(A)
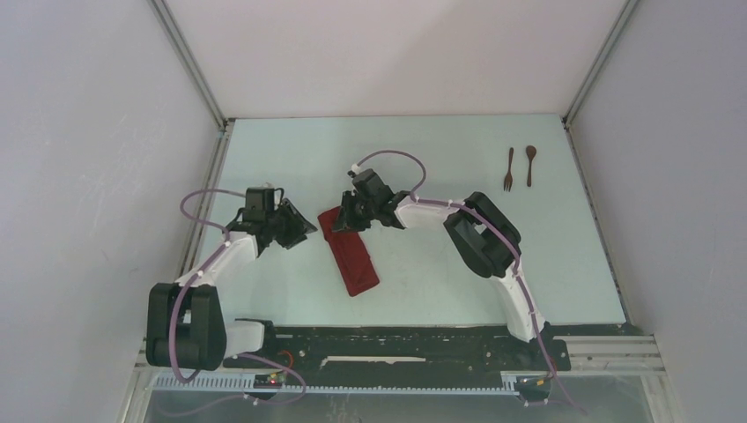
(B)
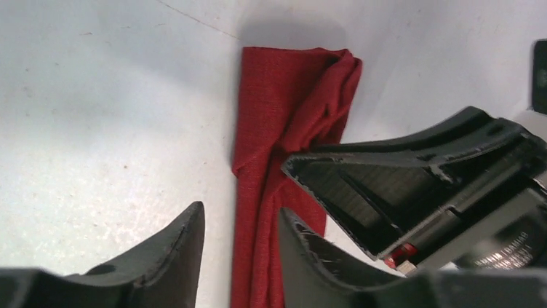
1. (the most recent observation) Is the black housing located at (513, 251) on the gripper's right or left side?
My answer: right.
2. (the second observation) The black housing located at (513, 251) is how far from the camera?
It's about 171 mm away.
